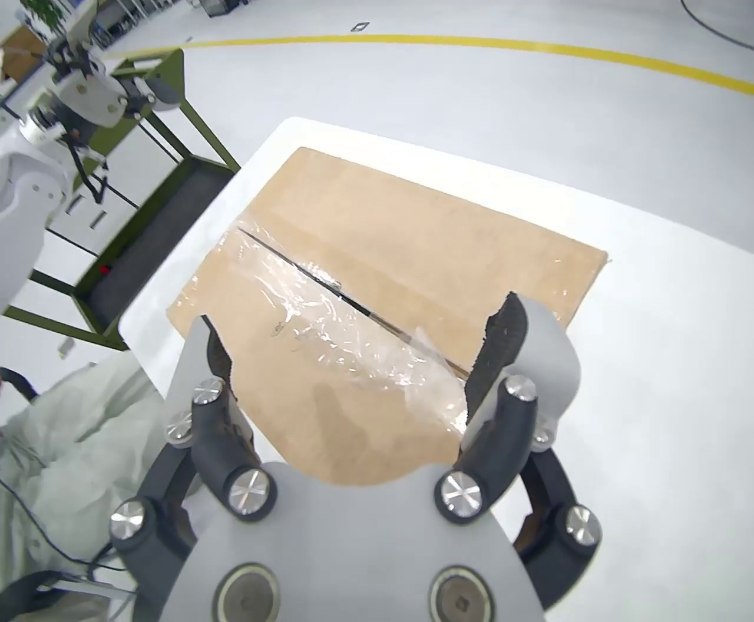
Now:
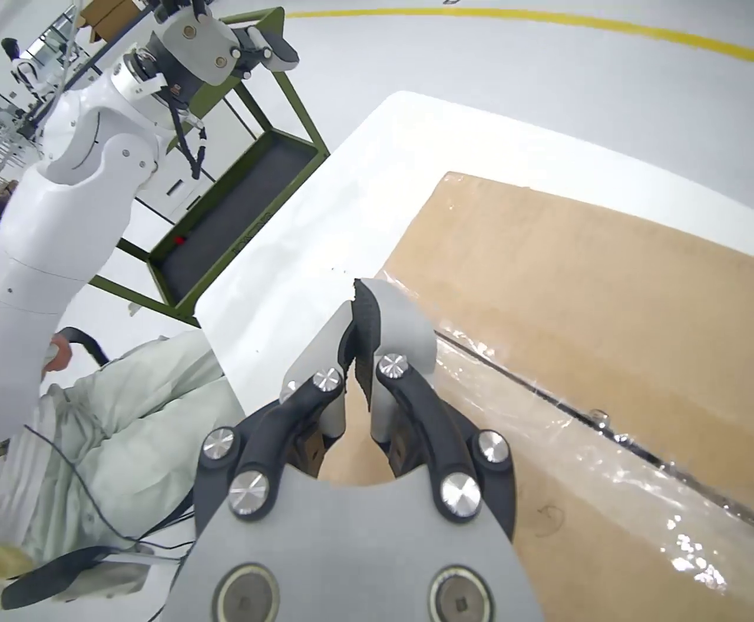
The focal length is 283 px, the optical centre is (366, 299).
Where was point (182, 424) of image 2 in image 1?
[117, 440]
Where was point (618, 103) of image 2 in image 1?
[505, 110]
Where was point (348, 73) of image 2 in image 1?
[269, 97]
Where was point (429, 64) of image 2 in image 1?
[343, 86]
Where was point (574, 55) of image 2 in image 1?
[467, 71]
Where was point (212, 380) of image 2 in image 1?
[145, 396]
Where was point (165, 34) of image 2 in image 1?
[61, 93]
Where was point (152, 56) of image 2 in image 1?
[52, 110]
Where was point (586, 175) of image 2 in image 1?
[434, 171]
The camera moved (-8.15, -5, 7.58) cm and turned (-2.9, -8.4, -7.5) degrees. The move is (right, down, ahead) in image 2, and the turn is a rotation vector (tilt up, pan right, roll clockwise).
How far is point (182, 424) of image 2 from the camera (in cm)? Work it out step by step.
In image 1: (117, 440)
Lens distortion: too large to triangulate
Depth ≈ 50.6 cm
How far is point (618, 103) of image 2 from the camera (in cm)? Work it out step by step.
In image 1: (505, 110)
Lens distortion: too large to triangulate
Depth ≈ 102.9 cm
